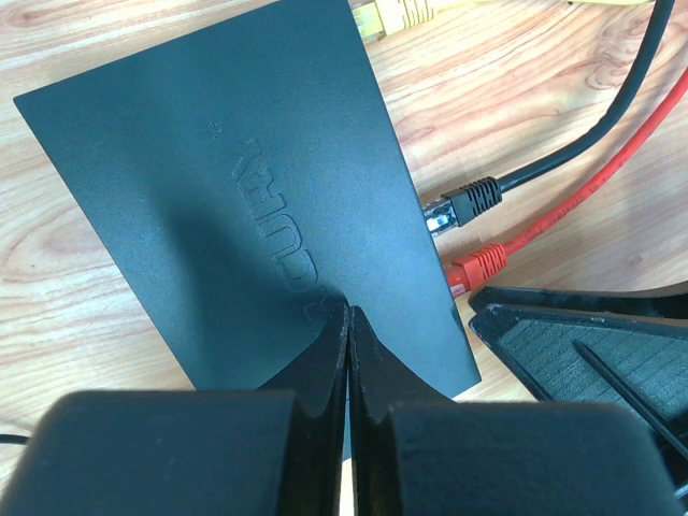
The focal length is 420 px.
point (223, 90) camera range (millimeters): 123
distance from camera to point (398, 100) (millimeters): 165
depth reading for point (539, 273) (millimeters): 204
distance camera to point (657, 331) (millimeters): 136
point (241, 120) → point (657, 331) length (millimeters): 149
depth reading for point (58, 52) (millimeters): 131
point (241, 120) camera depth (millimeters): 126
